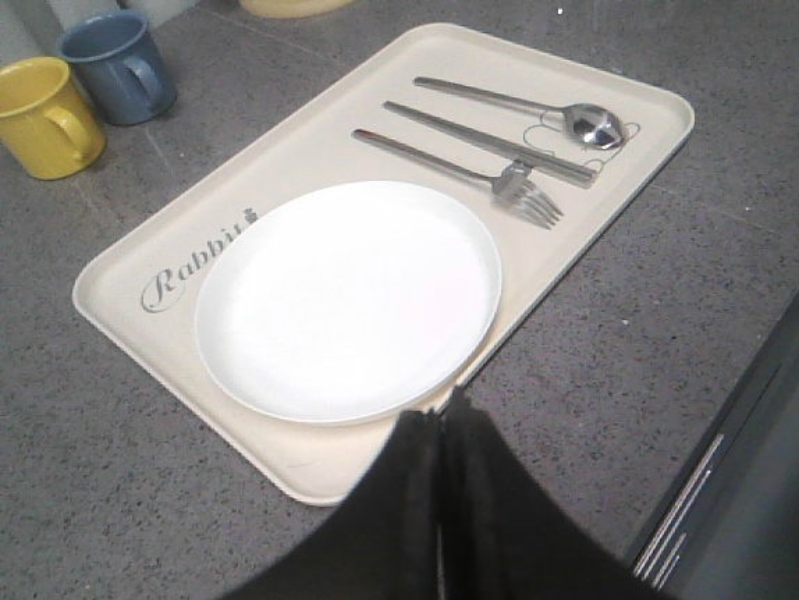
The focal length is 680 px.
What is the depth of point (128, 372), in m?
0.415
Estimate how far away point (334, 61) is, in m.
0.605
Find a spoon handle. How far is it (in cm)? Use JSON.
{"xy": [437, 84], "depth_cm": 55.5}
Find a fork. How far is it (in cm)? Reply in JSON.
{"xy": [515, 191], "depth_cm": 46.3}
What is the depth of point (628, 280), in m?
0.406
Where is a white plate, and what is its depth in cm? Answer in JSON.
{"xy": [354, 298], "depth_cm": 41.9}
